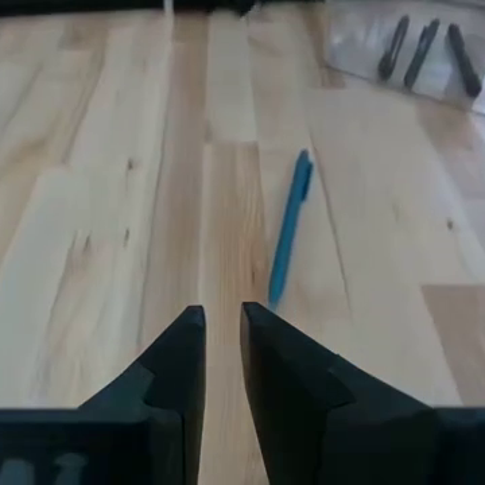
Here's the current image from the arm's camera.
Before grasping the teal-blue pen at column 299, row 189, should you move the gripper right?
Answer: yes
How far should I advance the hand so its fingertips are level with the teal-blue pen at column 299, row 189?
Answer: 0.217 m more.
